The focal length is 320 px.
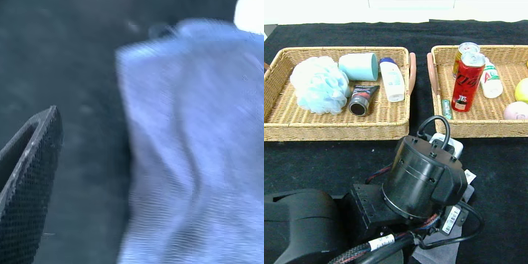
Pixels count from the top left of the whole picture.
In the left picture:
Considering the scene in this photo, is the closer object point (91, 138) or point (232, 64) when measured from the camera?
point (232, 64)

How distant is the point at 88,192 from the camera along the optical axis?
17.1cm

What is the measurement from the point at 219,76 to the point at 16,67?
104 millimetres

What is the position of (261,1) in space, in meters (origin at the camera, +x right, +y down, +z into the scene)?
(0.073, -0.074, 0.174)

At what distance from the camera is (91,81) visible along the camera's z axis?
6.76 inches

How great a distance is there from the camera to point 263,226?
5.41 inches

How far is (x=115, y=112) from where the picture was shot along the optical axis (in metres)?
0.17

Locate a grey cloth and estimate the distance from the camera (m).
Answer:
(219, 174), 0.144 m

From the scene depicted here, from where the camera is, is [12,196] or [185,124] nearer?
[12,196]

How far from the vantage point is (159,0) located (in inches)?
6.80

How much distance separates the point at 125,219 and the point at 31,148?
8.8 centimetres

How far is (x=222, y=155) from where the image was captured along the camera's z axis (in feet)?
0.47

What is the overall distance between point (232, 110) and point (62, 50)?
0.306 ft

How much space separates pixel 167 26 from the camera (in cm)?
17.3

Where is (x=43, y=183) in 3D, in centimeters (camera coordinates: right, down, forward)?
(-2.8, 1.7, 10.6)

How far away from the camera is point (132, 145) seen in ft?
0.56

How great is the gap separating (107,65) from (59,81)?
0.03 metres

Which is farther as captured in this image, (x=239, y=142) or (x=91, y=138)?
(x=91, y=138)
